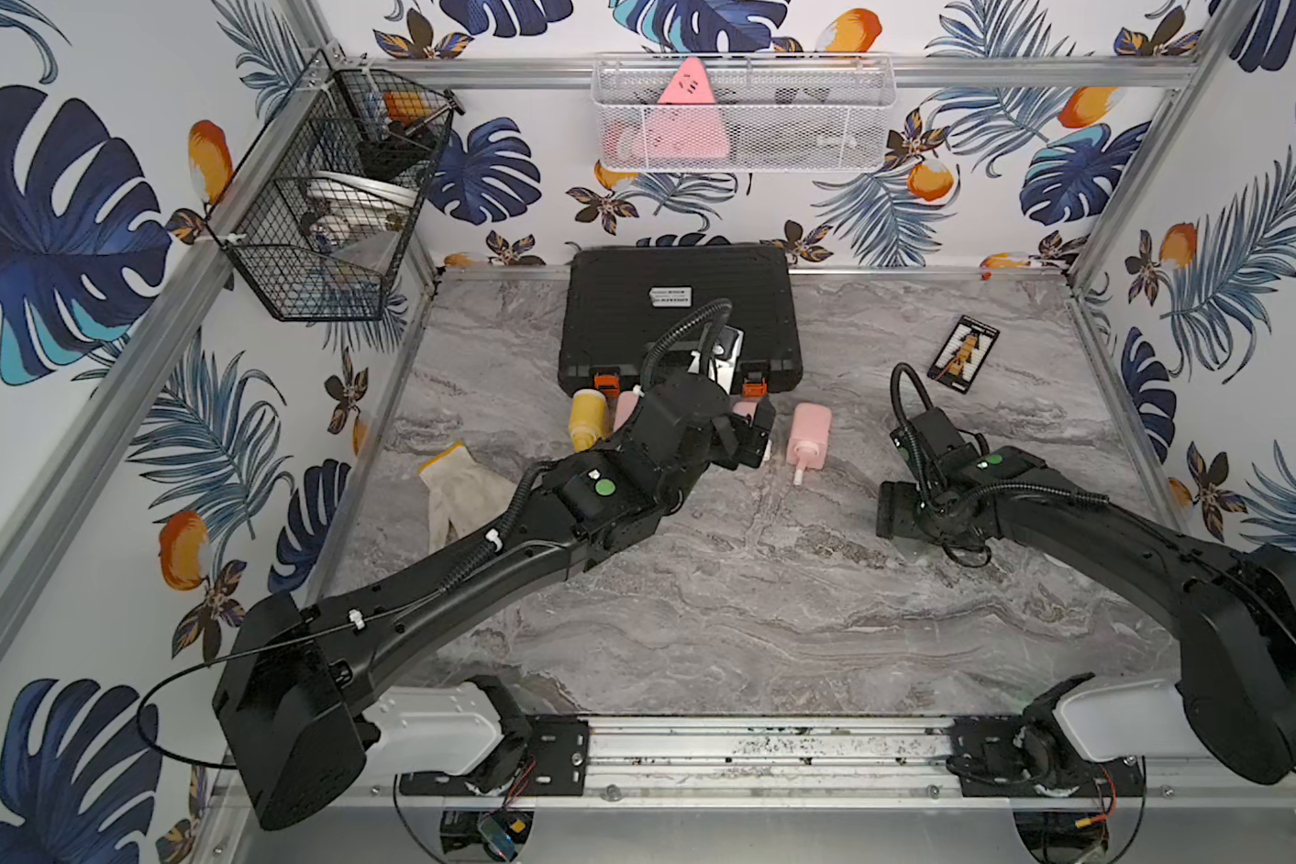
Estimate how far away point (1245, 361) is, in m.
0.879
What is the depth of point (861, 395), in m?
1.075
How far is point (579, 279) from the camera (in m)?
1.150
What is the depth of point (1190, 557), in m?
0.481
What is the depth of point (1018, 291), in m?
1.221
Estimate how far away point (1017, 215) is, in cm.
118.5
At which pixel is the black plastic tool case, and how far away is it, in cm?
(617, 299), 110.9 cm
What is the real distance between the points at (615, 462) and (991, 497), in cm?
33.7
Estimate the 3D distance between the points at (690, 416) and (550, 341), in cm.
66.0
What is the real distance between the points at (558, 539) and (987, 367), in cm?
82.9
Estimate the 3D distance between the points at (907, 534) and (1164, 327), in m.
0.569
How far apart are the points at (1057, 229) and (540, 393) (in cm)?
93.7
